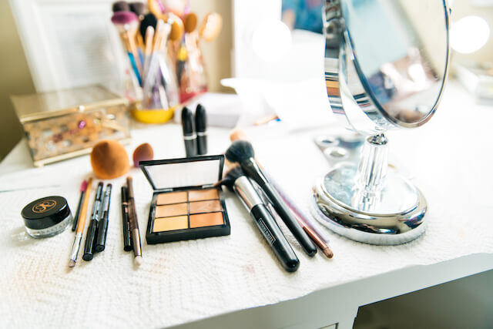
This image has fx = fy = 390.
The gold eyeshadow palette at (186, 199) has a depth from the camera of 0.444 m.
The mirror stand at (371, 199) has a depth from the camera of 0.421 m.
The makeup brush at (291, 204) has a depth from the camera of 0.427 m.
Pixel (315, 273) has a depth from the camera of 0.358 m.
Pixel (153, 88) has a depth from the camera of 0.636 m.
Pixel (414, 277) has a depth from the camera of 0.375 m.
